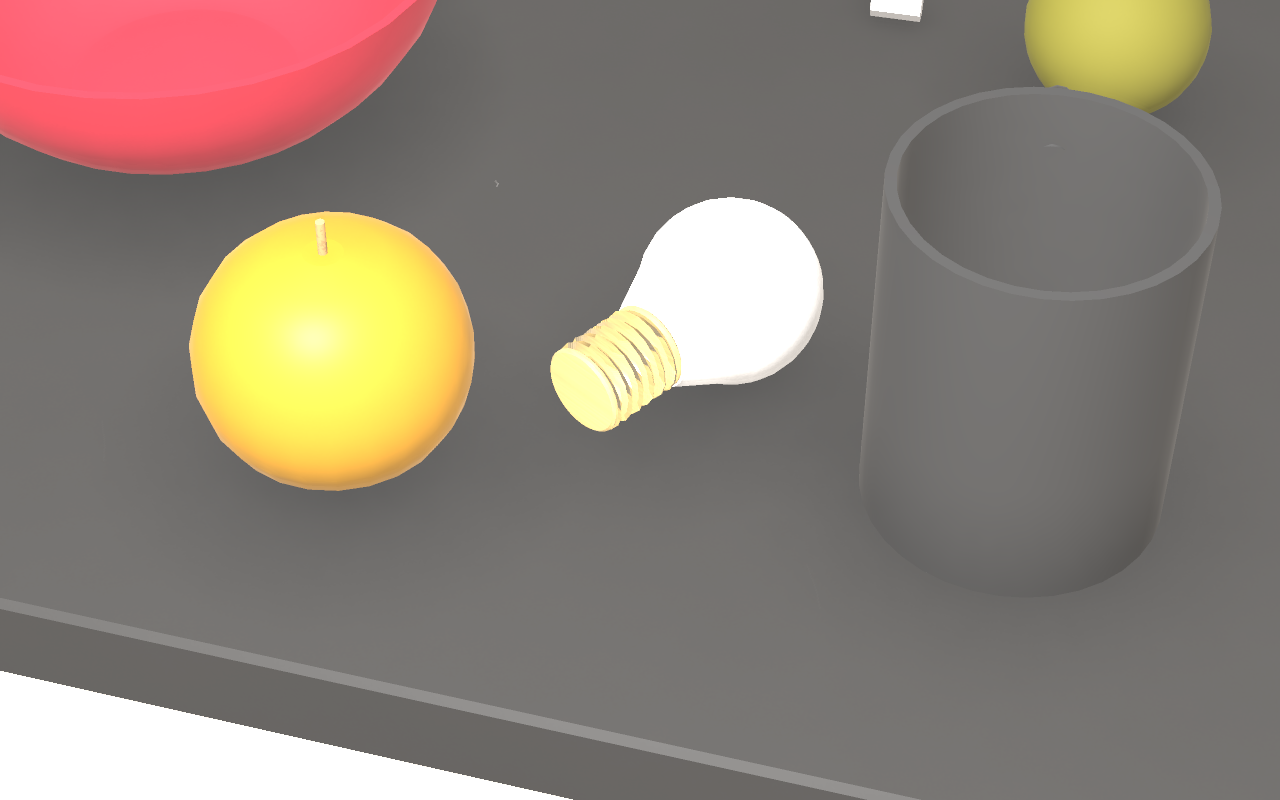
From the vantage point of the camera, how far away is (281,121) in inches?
30.30

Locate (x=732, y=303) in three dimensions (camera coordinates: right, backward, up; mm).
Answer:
(25, -717, 26)

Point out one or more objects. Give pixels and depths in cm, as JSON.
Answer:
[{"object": "mug", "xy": [1022, 381], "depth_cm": 64.4}]

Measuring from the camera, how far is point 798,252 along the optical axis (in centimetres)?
72.7

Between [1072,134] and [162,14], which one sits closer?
[1072,134]

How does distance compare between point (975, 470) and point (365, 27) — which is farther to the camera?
point (365, 27)

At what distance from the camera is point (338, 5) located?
2.832ft

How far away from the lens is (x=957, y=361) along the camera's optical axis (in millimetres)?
648

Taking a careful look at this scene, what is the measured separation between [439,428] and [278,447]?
4.2 cm

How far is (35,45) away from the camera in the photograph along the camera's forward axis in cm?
85.2

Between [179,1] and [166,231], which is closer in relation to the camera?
[166,231]

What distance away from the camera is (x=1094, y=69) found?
31.73 inches

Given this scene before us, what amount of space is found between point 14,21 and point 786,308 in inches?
11.29

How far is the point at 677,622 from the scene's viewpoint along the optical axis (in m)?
0.689

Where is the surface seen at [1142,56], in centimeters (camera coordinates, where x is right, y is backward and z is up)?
(15.0, -80.2, 10.2)

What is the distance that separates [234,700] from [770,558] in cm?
14.4

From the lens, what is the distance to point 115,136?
758 millimetres

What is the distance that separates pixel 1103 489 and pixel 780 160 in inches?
7.63
